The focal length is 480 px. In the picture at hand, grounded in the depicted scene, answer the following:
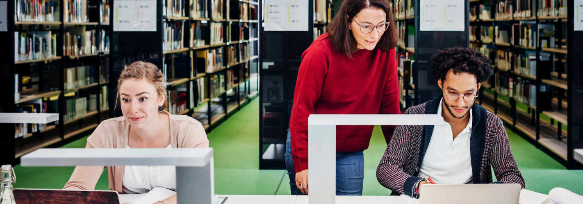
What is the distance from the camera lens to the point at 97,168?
1.65 meters

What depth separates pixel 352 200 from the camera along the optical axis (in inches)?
58.8

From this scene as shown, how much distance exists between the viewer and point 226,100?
7.25 meters

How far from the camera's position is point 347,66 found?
68.1 inches

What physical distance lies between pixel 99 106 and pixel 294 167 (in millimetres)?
4225

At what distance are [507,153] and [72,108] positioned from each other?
446cm

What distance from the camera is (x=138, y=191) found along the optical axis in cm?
170

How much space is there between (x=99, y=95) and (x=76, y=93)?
0.85 feet

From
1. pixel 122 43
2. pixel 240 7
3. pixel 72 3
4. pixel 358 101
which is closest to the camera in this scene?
pixel 358 101

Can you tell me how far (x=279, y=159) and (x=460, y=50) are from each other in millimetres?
2520

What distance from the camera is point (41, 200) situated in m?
1.12

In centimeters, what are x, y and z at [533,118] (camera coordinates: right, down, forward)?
(278, 19, 557)

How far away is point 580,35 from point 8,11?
14.8 ft

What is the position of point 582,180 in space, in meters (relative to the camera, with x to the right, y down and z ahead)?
(2.20, 0.60, 3.66)

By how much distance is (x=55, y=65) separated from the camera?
17.8ft

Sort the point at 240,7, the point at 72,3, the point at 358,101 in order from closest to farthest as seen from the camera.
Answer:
1. the point at 358,101
2. the point at 72,3
3. the point at 240,7

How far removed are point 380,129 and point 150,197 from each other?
14.3ft

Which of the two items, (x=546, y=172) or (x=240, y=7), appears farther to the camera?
(x=240, y=7)

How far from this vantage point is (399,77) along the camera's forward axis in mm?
6805

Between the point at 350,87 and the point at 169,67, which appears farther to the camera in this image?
the point at 169,67

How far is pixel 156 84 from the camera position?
1.75m

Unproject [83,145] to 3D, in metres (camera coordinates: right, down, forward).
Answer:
(-2.08, 0.44, 4.83)

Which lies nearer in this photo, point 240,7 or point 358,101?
point 358,101
